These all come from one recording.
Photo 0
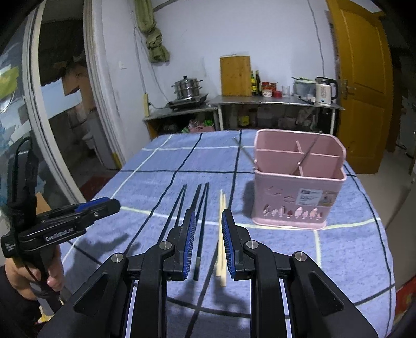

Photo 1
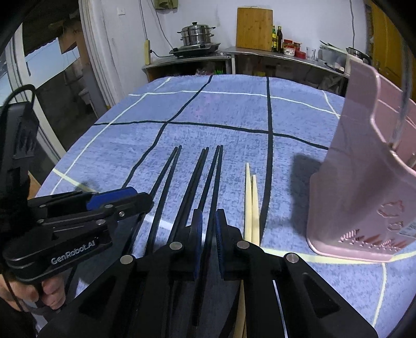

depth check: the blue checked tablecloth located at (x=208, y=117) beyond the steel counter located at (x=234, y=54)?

no

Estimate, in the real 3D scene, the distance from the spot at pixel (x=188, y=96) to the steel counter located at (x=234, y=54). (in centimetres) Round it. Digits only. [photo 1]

84

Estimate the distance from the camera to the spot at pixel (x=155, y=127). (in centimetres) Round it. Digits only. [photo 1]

26

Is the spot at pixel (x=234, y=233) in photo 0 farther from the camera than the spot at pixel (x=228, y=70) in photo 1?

no

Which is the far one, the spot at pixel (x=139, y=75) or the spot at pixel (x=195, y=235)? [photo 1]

spot at pixel (x=139, y=75)

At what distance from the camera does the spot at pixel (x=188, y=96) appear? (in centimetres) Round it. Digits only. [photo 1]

33

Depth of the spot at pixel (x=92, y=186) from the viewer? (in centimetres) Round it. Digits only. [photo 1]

19

